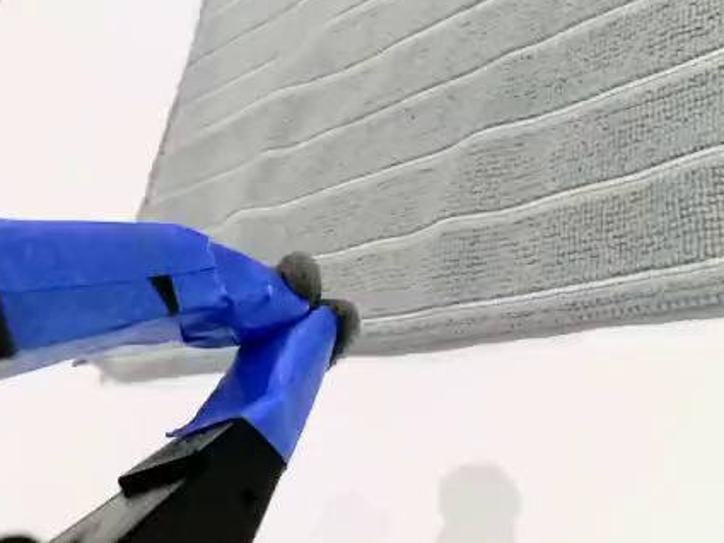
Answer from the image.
d(the towel at (547,86), the spot at (279,55))	14.6cm.
the towel at (547,86) distance from lens	20.5cm.
depth reading for the spot at (265,390)	11.4cm.
the spot at (256,504) depth (from camera)	10.0cm.
line length the spot at (204,393) to the spot at (359,53)	13.2cm.
depth at the spot at (711,181)	16.4cm.
nearer of the spot at (359,53) and the spot at (504,477)	The spot at (504,477).
the spot at (504,477) to the spot at (256,504) dist	9.2cm.
